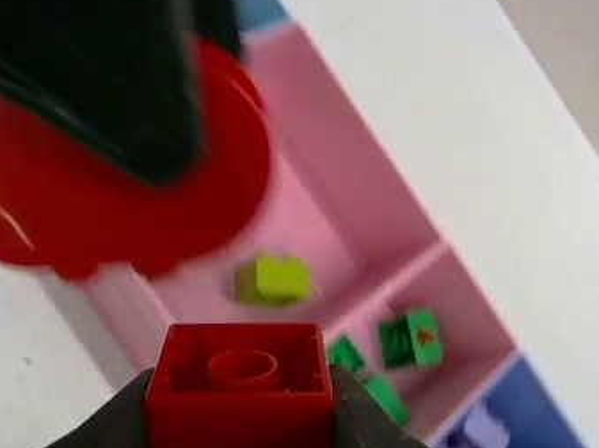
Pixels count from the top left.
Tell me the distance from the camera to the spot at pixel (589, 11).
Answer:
Looks like 55.9 centimeters.
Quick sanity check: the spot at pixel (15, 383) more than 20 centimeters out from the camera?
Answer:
Yes
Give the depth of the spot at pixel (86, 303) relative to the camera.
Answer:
Its depth is about 36.0 centimeters.
